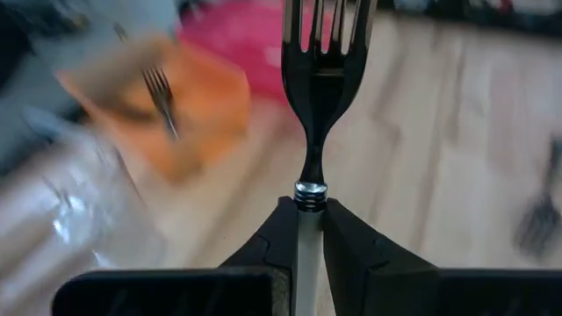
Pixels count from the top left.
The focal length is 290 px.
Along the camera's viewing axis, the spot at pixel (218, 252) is 24.3 cm out.
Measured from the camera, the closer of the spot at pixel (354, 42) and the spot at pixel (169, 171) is the spot at pixel (354, 42).
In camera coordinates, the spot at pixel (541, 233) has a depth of 24.3 cm.
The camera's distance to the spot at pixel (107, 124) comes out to 32.8 cm.
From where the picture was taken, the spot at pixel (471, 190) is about 27.5 cm away.
